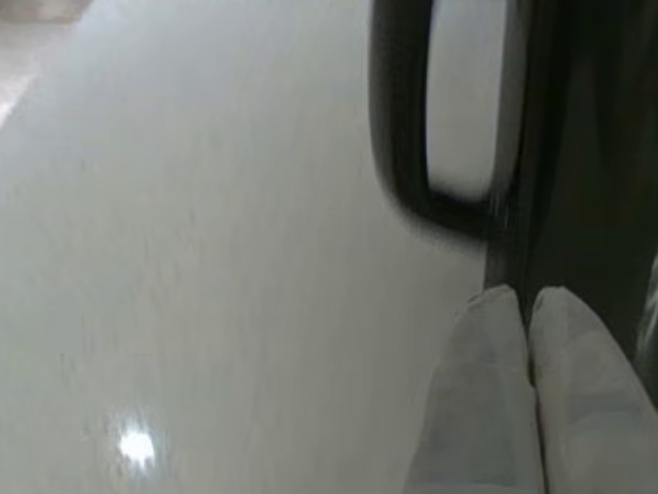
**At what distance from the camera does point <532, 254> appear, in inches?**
15.7 in

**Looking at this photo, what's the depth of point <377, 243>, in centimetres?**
53.5 cm

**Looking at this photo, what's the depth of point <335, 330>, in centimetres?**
48.5 cm

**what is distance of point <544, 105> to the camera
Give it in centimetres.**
37.0 cm

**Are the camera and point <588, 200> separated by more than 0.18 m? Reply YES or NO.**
YES

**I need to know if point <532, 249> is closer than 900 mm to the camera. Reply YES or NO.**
YES

